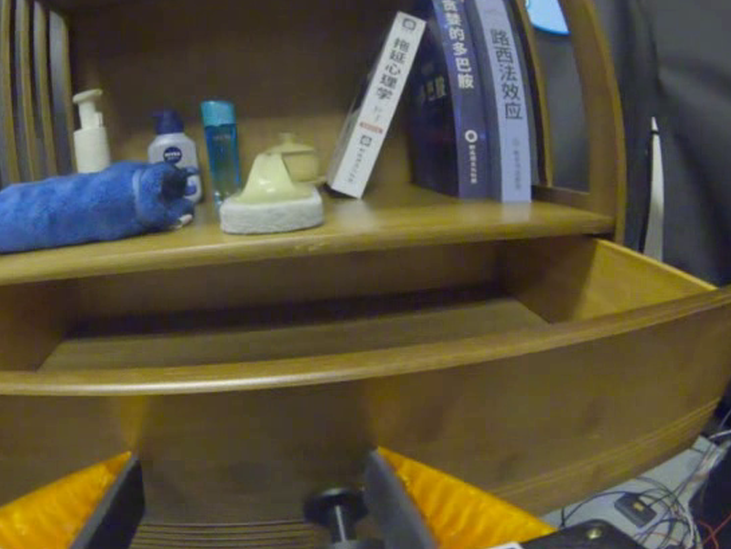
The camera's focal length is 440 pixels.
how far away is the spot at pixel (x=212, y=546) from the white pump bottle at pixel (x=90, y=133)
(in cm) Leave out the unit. 51.9
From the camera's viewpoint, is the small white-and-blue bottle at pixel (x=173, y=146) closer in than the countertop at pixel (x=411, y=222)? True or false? false
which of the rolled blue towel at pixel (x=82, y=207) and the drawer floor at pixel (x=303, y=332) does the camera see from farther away drawer floor
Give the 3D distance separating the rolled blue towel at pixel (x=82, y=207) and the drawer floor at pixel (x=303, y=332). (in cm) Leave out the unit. 24.1
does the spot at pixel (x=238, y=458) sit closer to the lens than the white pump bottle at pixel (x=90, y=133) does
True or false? true
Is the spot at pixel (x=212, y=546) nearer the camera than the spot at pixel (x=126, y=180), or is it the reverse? spot at pixel (x=212, y=546)
